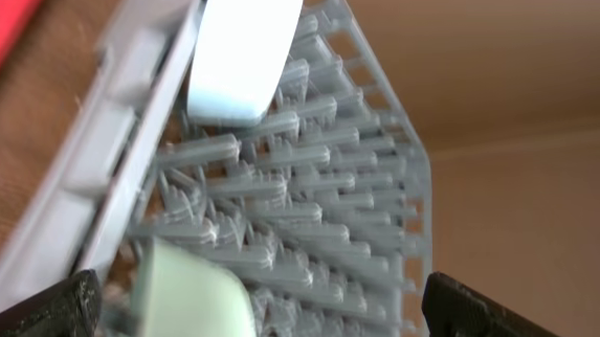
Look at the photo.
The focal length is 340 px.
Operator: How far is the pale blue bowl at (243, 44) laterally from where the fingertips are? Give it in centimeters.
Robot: Left 1.0 centimeters.
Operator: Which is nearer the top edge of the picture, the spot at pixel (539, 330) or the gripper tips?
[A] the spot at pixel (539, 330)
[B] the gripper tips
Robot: [B] the gripper tips
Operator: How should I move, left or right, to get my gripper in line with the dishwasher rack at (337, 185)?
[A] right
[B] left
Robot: [A] right
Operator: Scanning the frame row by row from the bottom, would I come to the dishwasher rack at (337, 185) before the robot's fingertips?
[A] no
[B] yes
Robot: [A] no
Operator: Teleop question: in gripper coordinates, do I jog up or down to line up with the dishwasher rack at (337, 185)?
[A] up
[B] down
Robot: [B] down
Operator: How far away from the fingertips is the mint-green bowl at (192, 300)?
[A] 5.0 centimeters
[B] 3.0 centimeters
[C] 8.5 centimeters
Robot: [A] 5.0 centimeters
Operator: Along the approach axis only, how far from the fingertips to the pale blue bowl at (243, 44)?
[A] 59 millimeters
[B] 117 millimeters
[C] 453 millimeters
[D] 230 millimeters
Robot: [B] 117 millimeters
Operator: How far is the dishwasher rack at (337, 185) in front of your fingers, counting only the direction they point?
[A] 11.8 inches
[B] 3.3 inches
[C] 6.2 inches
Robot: [A] 11.8 inches
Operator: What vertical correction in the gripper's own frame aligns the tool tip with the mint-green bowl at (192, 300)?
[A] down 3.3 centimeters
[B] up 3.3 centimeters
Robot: [A] down 3.3 centimeters
